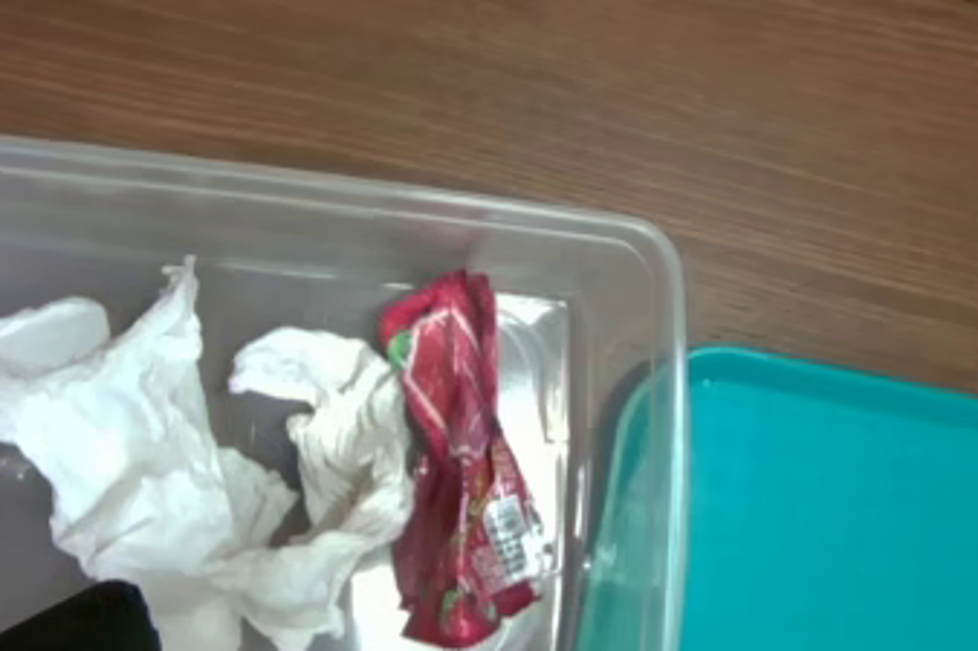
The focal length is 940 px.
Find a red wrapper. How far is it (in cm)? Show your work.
Pixel: (467, 551)
Edges: (451, 276), (474, 643)
Span in pixels = √((474 − 451)² + (643 − 276)²) = 368 px
Real span ≈ 13.3 cm
Depth = focal length × real span ÷ span in pixels = 940 × 13.3 ÷ 368 = 34.0 cm
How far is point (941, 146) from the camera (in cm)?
48.0
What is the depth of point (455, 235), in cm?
31.9
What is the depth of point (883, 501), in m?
0.437
